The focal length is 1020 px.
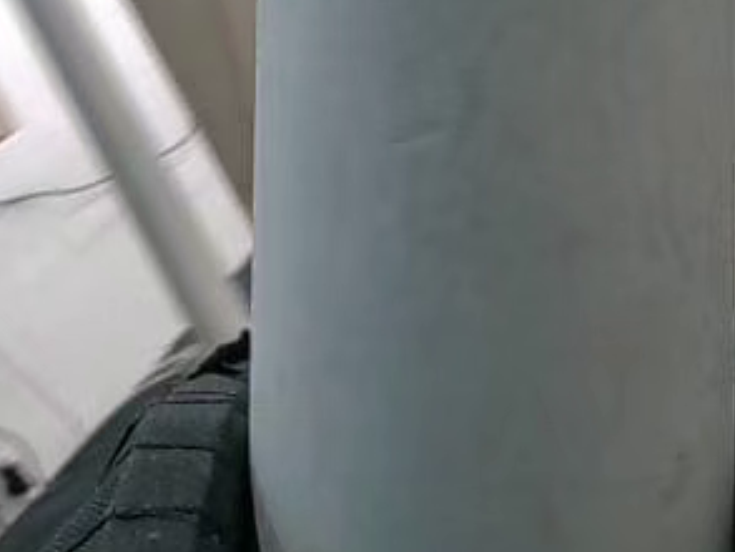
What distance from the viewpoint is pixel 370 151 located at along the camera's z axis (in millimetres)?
65

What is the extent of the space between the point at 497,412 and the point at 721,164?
0.076 feet

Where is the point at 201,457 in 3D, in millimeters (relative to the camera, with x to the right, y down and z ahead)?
(-12, 13, 73)

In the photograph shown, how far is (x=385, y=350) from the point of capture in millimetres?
65

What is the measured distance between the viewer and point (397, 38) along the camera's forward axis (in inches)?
2.49

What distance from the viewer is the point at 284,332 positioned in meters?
0.070

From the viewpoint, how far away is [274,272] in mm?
71

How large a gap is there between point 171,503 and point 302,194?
23mm

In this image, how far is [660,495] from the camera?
0.067m

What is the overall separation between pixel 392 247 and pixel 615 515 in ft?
0.074

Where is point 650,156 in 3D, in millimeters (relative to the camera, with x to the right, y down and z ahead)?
(18, -8, 64)

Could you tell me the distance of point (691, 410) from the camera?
6.8 cm

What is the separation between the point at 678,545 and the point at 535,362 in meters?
0.017

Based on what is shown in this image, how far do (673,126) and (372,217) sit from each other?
2.0 cm

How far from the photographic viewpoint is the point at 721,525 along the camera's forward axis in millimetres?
71

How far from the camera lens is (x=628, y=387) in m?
0.065

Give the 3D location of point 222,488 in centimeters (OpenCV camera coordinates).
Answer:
(-1.0, 1.5, 7.3)

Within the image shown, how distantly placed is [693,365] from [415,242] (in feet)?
0.068
